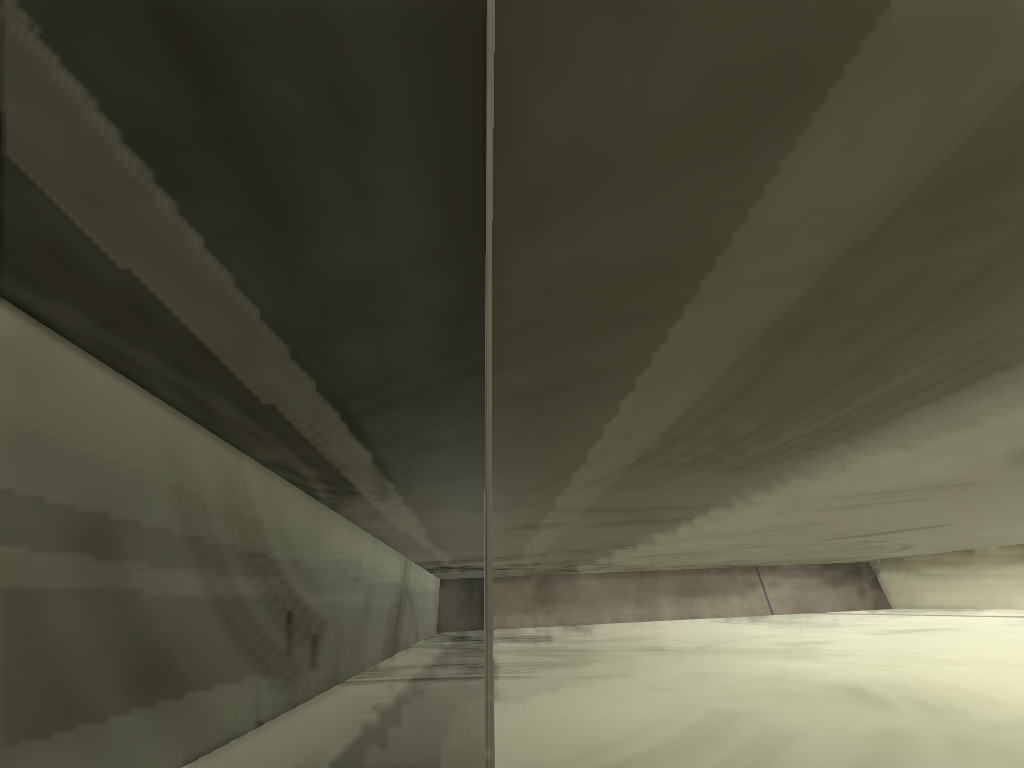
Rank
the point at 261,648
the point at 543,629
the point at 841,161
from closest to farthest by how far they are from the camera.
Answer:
the point at 841,161, the point at 261,648, the point at 543,629

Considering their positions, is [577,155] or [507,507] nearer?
[577,155]

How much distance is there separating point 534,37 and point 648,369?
134mm

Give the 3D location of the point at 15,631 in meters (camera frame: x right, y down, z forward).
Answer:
(-0.169, 0.084, 0.124)

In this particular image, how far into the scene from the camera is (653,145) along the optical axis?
0.088 meters

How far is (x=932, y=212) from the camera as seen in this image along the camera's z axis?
0.107 meters

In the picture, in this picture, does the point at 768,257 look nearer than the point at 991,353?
Yes

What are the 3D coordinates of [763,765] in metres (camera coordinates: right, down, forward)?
(0.114, 0.172, 0.164)

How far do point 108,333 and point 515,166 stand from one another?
0.164m

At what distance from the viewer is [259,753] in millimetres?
207

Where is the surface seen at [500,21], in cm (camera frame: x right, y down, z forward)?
(-0.2, -6.8, 6.8)

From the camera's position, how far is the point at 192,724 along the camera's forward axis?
199mm

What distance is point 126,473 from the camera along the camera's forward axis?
162 millimetres

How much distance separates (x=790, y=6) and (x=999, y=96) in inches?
2.35

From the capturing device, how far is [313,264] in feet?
0.373

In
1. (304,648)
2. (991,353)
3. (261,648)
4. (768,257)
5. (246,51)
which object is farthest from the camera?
(304,648)

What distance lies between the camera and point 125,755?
0.162 m

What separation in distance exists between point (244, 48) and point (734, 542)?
36.76 inches

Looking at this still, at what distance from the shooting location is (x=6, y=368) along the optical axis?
0.121 m

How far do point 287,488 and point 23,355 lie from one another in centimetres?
19.4

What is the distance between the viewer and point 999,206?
0.348 ft

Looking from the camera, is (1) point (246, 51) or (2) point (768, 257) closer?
(1) point (246, 51)

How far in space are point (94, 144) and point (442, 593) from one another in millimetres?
1459
